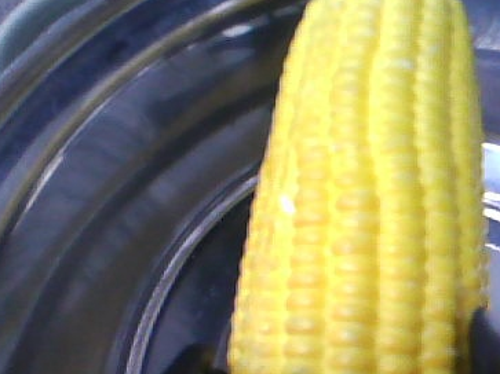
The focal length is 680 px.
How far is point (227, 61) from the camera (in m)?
0.211
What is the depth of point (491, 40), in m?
0.200
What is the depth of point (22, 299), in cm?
17.8
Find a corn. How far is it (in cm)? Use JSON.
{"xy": [358, 297], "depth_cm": 9.6}
